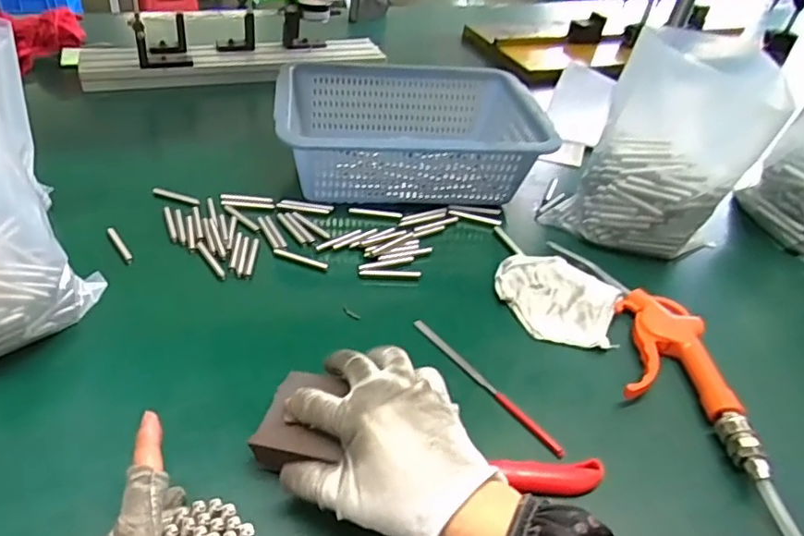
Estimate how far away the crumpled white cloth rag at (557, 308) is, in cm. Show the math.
Edges: (496, 293), (621, 293)
True size: about 11.5 cm
Size in pixels = 621 - 496 = 125 px
Focal length: about 580 px
Depth = focal length * true size / size in pixels = 580 * 11.5 / 125 = 53.4 cm
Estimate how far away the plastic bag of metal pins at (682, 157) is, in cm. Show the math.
Edges: (739, 37), (620, 250)
True size: about 23.7 cm
Size in pixels = sqrt((739 - 620)^2 + (250 - 37)^2) = 244 px
Depth = focal length * true size / size in pixels = 580 * 23.7 / 244 = 56.3 cm
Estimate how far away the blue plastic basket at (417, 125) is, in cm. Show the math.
Edges: (275, 132), (562, 141)
True size: about 34.5 cm
Size in pixels = sqrt((562 - 275)^2 + (141 - 132)^2) = 287 px
Depth = focal length * true size / size in pixels = 580 * 34.5 / 287 = 69.7 cm
